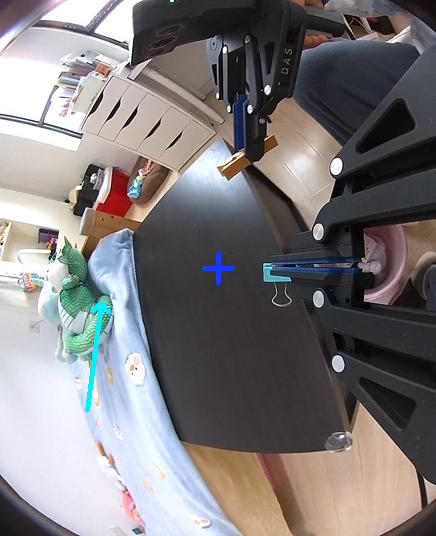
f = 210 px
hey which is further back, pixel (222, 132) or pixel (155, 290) Pixel (222, 132)
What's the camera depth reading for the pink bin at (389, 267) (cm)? 41.2 cm
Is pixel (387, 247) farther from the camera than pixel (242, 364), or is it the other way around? Pixel (387, 247)
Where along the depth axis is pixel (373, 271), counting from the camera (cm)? 44.5 cm
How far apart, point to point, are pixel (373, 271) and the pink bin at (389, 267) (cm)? 4.9 cm
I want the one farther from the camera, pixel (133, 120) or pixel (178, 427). Pixel (133, 120)
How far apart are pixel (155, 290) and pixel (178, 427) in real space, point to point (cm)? 33.3 cm
